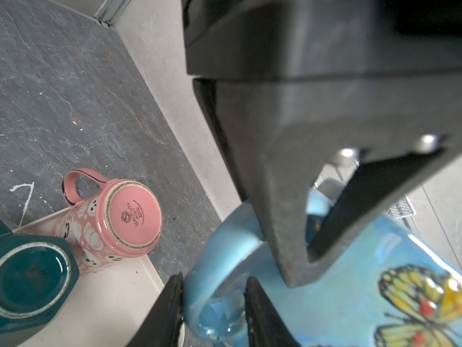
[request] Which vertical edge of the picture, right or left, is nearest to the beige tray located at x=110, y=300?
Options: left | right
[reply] left
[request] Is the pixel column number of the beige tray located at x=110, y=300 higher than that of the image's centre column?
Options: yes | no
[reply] no
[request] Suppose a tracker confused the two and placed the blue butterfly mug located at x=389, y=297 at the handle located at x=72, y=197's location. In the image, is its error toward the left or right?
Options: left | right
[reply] left
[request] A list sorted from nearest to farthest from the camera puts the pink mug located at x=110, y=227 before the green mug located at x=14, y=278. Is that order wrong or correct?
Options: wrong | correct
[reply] wrong
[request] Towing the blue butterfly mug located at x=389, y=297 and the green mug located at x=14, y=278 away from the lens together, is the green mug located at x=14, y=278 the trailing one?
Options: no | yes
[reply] no
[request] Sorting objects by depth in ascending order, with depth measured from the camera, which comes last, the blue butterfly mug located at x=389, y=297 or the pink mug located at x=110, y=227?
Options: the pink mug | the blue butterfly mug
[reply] the pink mug
